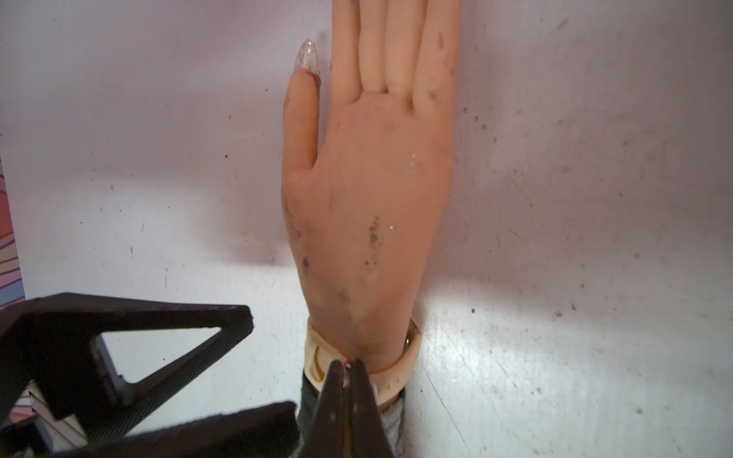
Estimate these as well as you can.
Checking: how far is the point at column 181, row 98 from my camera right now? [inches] 8
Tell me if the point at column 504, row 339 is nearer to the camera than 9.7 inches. Yes.
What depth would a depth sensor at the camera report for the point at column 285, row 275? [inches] 7
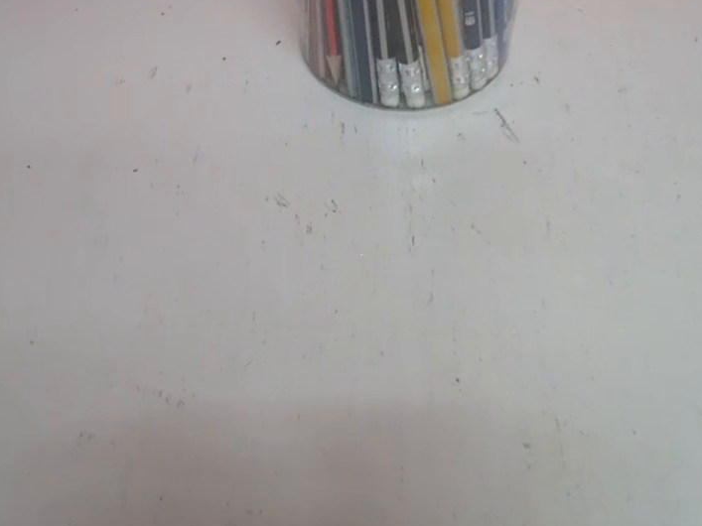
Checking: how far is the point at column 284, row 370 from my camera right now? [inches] 7
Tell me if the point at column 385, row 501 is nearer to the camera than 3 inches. No.
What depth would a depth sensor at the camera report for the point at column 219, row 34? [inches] 11
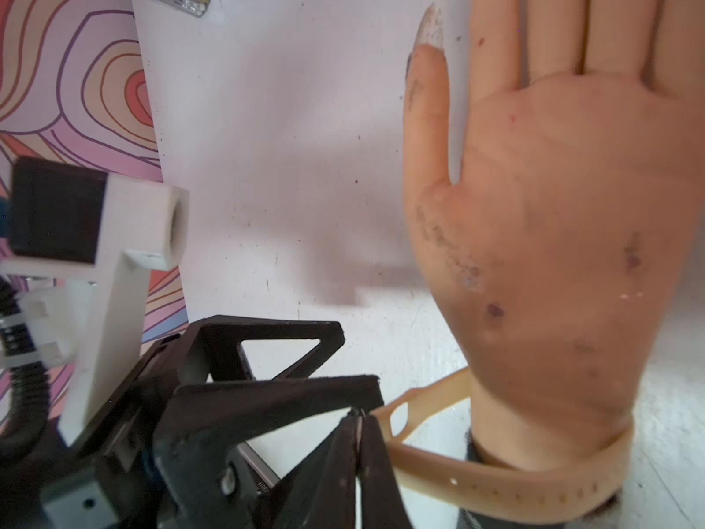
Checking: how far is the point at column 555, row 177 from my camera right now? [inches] 3
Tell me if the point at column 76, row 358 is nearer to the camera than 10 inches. Yes.
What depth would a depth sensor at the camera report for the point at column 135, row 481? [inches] 4
